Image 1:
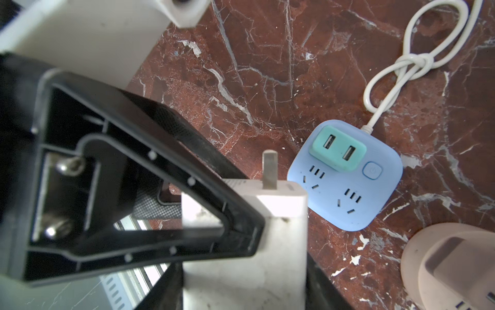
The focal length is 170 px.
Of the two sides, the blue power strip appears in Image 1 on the right.
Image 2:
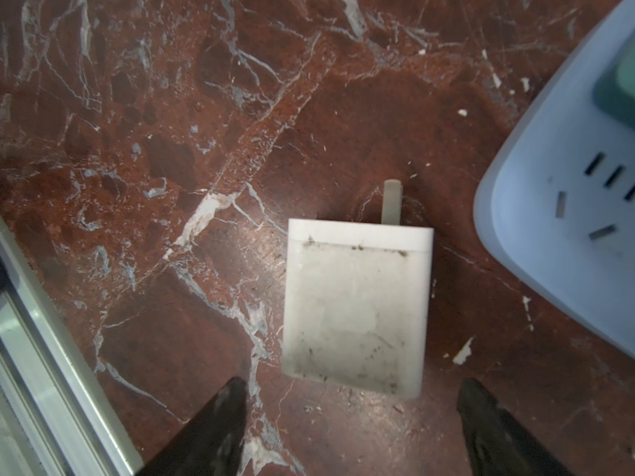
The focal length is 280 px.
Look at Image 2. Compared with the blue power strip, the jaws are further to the left in the image.
